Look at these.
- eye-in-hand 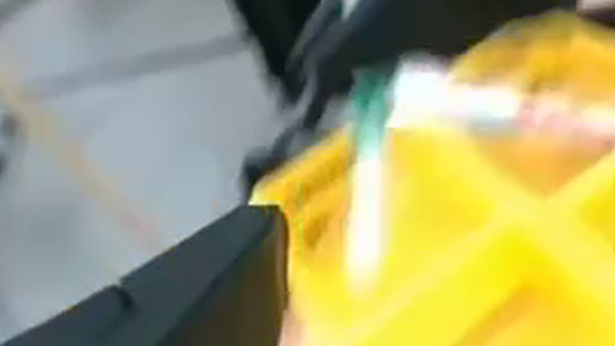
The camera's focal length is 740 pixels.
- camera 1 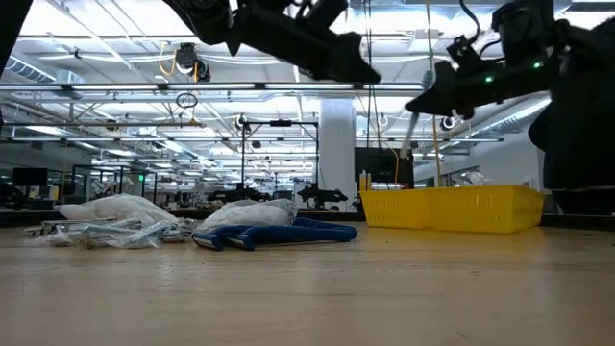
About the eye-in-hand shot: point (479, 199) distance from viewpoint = 0.392 m
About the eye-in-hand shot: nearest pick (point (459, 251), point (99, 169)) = point (459, 251)
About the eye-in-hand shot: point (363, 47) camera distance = 0.208 m
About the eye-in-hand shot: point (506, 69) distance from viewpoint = 0.461 m
